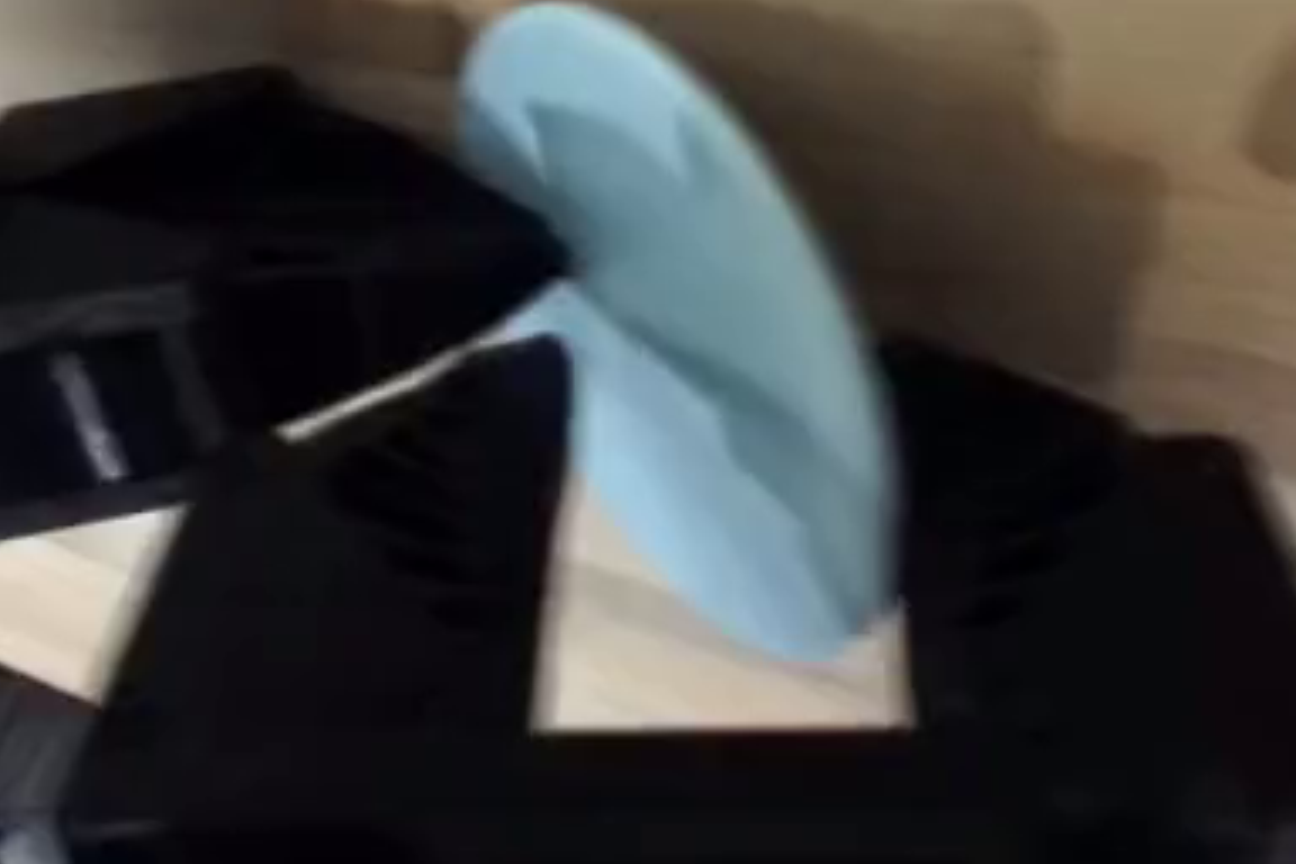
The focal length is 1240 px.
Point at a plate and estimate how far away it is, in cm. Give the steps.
Location: (693, 332)
Opposite edges: (486, 27), (874, 624)
Span in pixels = sqrt((874 - 486)^2 + (624 - 27)^2) = 712 px
Physical span: about 10.8 cm
Distance from the camera = focal length * physical span / span in pixels = 1240 * 10.8 / 712 = 18.8 cm
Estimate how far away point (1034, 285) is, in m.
0.20
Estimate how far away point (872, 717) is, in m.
0.29
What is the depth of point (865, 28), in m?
0.18
